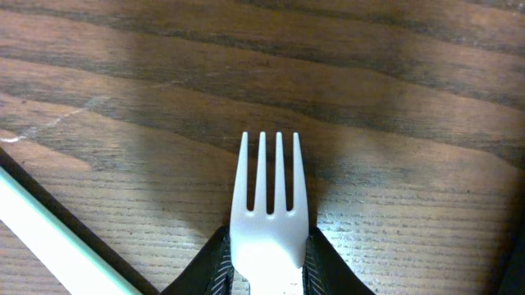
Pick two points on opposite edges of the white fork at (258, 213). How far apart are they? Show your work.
Physical span ≈ 2.5 cm
Endpoints: (231, 213), (307, 213)
Span in the image = 307 − 231 = 76 px
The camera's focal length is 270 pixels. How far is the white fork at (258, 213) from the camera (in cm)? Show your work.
Depth = focal length × physical span / span in the image = 270 × 2.5 / 76 = 8.9 cm
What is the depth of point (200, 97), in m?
0.079
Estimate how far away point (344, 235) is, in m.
0.096
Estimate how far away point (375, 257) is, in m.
0.100
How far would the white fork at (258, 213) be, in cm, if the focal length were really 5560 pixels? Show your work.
Depth = focal length × physical span / span in the image = 5560 × 2.5 / 76 = 182.9 cm
